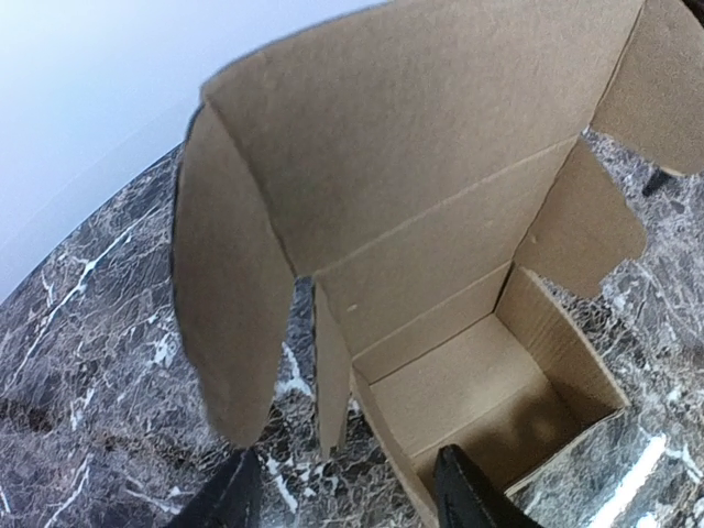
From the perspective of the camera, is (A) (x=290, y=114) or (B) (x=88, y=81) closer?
(A) (x=290, y=114)

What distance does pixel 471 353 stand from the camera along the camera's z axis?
0.726 feet

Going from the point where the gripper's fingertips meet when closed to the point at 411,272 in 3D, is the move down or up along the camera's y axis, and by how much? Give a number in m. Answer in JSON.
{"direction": "up", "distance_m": 0.052}

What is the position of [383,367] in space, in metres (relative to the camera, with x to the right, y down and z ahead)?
(0.023, 0.059, 0.211)

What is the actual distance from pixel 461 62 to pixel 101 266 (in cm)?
39.5

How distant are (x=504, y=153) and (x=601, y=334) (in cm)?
19.4

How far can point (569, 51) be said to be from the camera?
71 mm

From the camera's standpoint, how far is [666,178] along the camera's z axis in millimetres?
124

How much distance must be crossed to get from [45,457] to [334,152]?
376 mm

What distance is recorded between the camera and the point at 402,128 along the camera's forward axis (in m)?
0.07

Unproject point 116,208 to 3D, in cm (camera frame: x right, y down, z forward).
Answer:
(-26.7, -6.7, 38.7)

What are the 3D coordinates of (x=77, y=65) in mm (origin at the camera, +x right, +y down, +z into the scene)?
(-294, -221, 305)

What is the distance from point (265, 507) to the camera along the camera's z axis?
202 mm

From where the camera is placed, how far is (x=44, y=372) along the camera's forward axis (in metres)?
0.29

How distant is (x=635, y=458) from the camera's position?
0.548ft

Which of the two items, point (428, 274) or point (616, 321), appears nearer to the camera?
point (428, 274)

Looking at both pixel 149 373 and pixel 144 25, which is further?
pixel 144 25

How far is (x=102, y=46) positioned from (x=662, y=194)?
59.2 cm

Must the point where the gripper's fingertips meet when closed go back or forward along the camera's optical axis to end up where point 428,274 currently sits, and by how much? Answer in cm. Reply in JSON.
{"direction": "forward", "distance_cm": 4.4}

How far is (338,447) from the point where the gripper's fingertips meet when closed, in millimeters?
136

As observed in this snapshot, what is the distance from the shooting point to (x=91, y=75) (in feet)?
1.06

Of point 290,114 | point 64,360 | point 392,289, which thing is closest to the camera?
point 290,114

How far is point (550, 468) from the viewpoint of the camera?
0.592 ft

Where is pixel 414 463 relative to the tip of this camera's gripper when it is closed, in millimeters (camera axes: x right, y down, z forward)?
(40, 62, 106)

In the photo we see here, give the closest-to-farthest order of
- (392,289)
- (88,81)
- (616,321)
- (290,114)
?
(290,114), (392,289), (616,321), (88,81)

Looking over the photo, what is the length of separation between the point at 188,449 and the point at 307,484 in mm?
91

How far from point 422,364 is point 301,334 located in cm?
8.7
